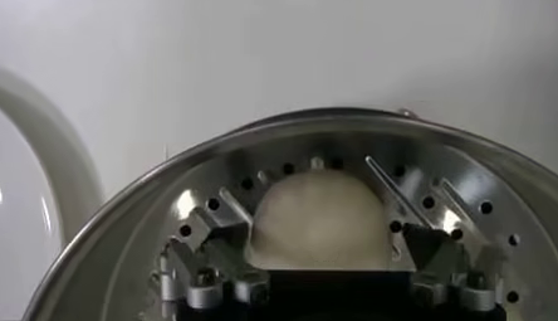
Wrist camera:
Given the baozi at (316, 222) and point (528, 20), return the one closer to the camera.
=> baozi at (316, 222)
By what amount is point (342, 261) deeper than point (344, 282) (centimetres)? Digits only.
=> 6.6
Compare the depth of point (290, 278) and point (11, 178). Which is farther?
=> point (11, 178)
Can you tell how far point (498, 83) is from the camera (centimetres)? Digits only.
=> 35.7
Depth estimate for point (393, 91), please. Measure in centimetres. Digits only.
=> 36.6
